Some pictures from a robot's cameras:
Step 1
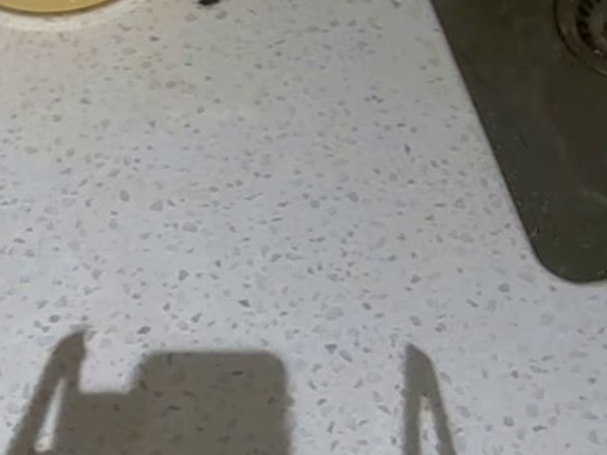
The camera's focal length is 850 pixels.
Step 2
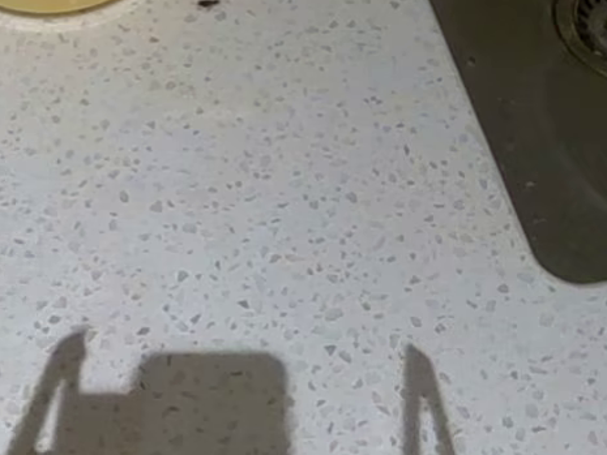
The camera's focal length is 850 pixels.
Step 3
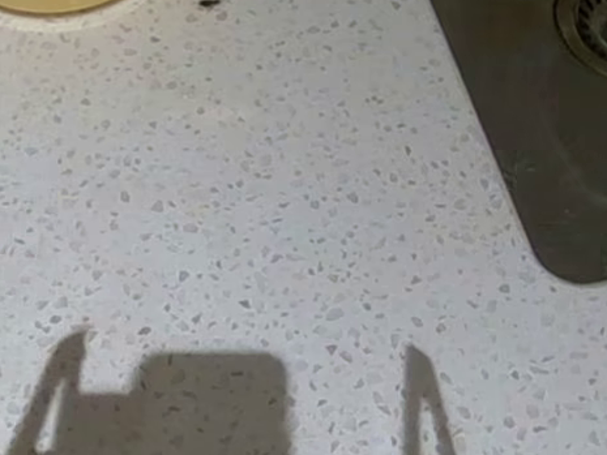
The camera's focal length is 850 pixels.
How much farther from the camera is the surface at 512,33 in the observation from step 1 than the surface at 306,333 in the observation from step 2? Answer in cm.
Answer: 38.7
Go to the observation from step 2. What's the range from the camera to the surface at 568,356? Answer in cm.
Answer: 28.8
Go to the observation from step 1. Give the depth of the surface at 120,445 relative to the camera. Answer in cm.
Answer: 25.8
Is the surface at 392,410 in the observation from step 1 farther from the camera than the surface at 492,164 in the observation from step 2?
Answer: No.
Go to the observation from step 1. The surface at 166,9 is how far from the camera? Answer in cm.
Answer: 34.9
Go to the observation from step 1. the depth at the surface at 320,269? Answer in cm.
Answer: 29.6
